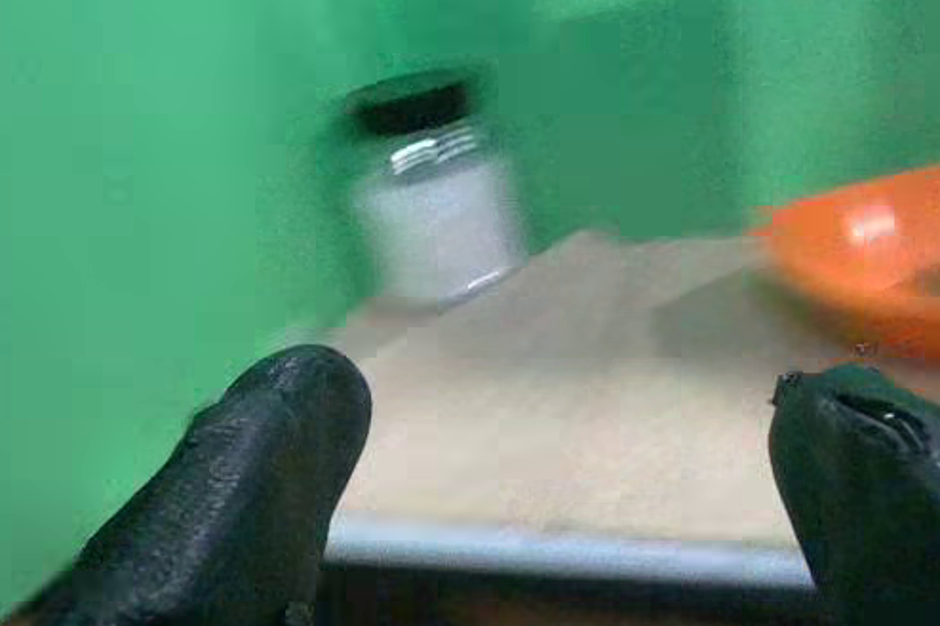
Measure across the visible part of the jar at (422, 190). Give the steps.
True size ≈ 11.4 cm
Edge pixels: (354, 204), (509, 173)
Size in the image = √((509 - 354)² + (204 - 173)²) = 158 px
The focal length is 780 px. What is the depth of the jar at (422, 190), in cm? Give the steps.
Distance = focal length · true size / size in the image = 780 · 11.4 / 158 = 56.3 cm
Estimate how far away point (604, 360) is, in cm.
45.1
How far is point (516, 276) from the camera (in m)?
0.567
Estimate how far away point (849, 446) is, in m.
0.081
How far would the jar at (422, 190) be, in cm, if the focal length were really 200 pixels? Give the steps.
Distance = focal length · true size / size in the image = 200 · 11.4 / 158 = 14.4 cm
